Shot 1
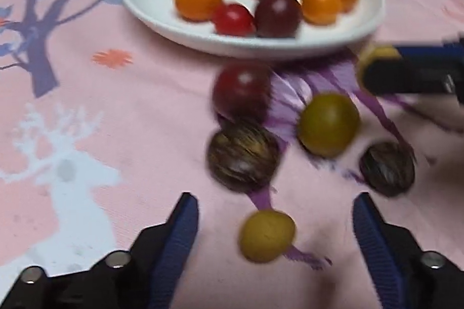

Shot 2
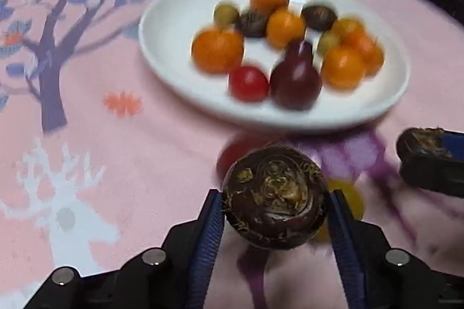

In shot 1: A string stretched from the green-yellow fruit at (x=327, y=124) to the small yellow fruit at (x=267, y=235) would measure 7.1 centimetres.
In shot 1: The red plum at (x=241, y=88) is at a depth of 17.9 centimetres.
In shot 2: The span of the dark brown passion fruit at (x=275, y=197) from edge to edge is 4.0 centimetres.
